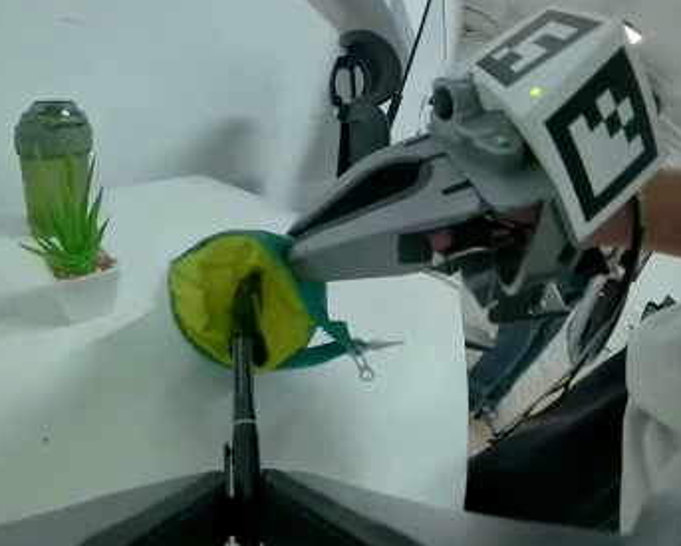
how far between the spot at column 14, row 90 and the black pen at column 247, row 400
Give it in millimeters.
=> 552
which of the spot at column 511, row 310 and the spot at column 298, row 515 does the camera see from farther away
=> spot at column 511, row 310
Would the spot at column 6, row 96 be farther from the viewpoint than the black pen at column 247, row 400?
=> yes
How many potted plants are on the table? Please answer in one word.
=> One
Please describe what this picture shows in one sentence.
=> Above a white table, one gripper holds a black pen at the opening of a green pouch with a yellow lining while a second, hand-held gripper grasps the pouch's edge, with a potted plant and a bottle nearby.
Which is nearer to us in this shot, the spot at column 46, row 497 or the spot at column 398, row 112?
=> spot at column 46, row 497
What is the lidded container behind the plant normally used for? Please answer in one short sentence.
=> It is normally used for holding a drink.
